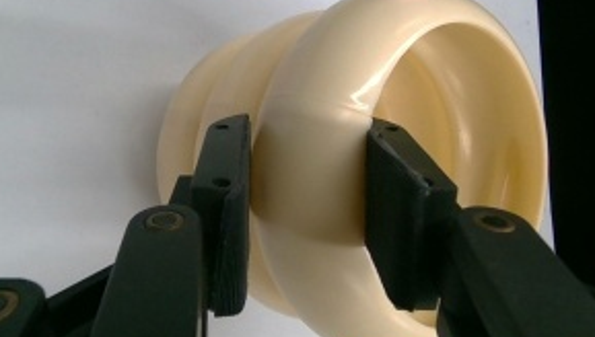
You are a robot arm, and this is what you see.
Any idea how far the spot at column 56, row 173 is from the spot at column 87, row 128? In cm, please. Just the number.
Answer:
2.0
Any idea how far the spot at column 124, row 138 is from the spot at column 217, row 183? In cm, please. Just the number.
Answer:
11.2
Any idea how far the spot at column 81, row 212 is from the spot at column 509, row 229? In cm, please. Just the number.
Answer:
14.6
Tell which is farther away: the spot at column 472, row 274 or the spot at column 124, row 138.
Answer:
spot at column 124, row 138
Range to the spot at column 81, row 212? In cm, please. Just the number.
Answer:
16.4
